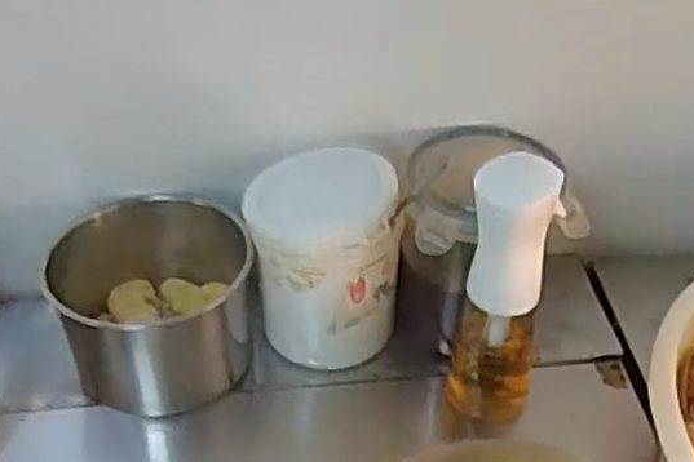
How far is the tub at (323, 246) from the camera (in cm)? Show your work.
Edges: (323, 148), (323, 369)
True size ≈ 17.4 cm
Apparent size = 369 - 148 = 221 px
Focal length ≈ 930 px
Distance from the camera = focal length · true size / apparent size = 930 · 17.4 / 221 = 73.2 cm
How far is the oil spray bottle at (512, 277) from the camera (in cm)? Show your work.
Edges: (524, 151), (484, 436)
True size ≈ 20.5 cm
Apparent size = √((524 - 484)² + (436 - 151)²) = 288 px
Distance from the camera = focal length · true size / apparent size = 930 · 20.5 / 288 = 66.2 cm
